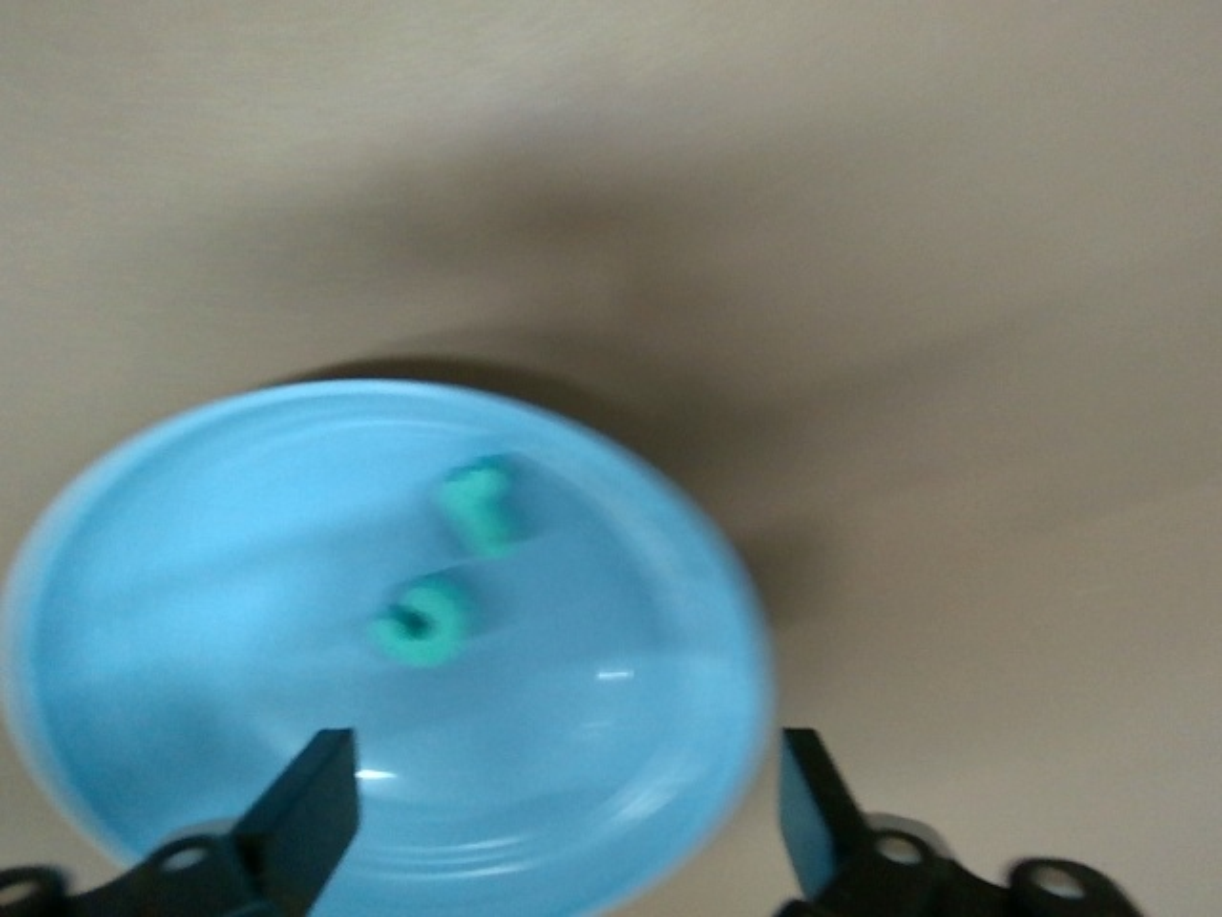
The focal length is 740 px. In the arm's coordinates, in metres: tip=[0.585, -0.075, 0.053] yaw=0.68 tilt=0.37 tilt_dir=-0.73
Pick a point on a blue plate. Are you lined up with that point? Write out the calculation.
Blue plate: at (214, 597)
Going straight down, the gripper lands at: (567, 597)
Offset right in the image ~ -0.098 m
Offset up in the image ~ 0.007 m
Image right, in the arm's axes = (cos(yaw), sin(yaw)) = (cos(0.68), sin(0.68)) = (0.778, 0.629)
Image up, in the arm's axes = (-sin(yaw), cos(yaw)) = (-0.629, 0.778)
Move = offset right * image right + offset up * image up = -0.098 * (0.778, 0.629) + 0.007 * (-0.629, 0.778) = (-0.081, -0.056) m
New position = tip + move = (0.585, -0.075) + (-0.081, -0.056) = (0.504, -0.131) m
Distance to move = sqrt((-0.081)**2 + (-0.056)**2) = 0.098 m
Lined up (within 0.02 m)? 0.098 >= 0.02, so no
